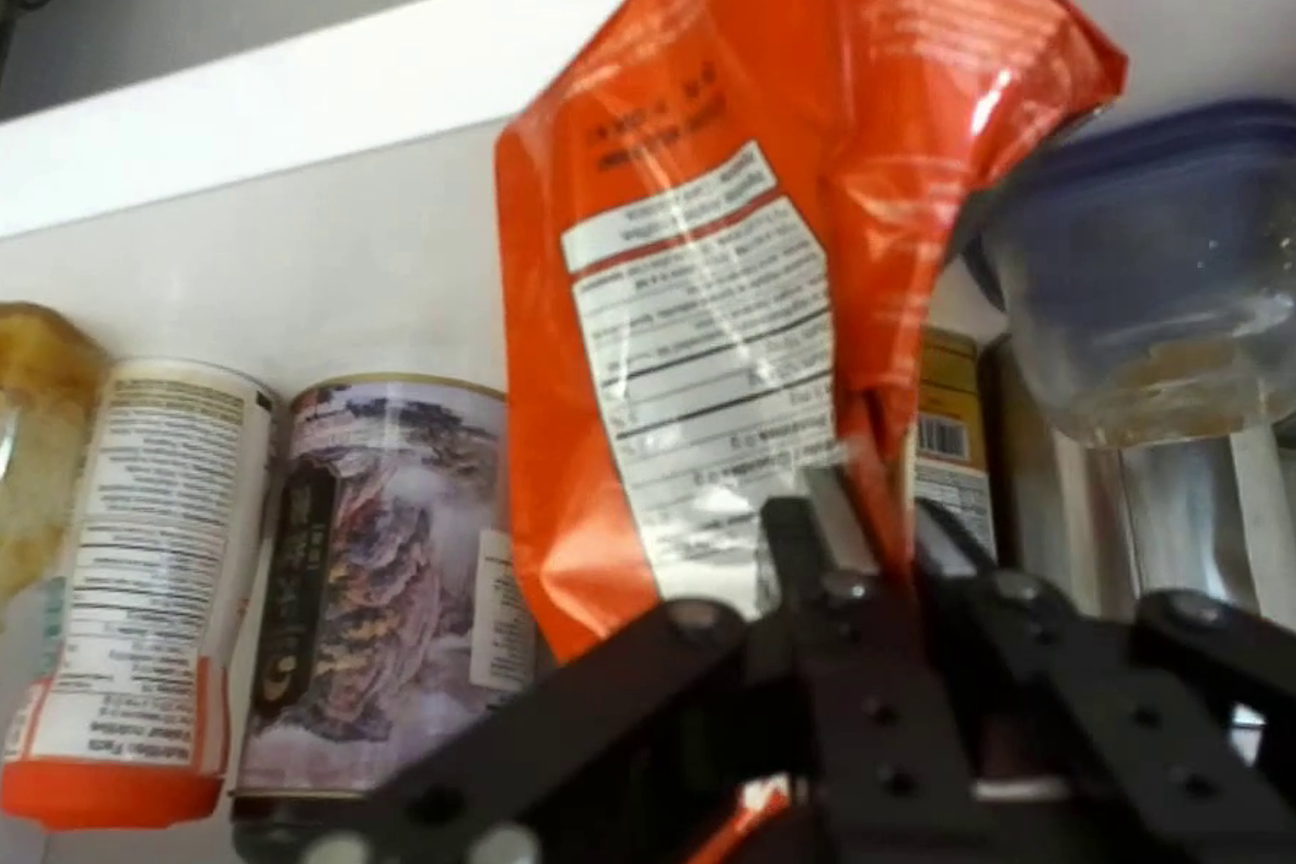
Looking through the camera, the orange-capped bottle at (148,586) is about 32.6 centimeters away.
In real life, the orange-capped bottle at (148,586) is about 14.2 centimeters long.
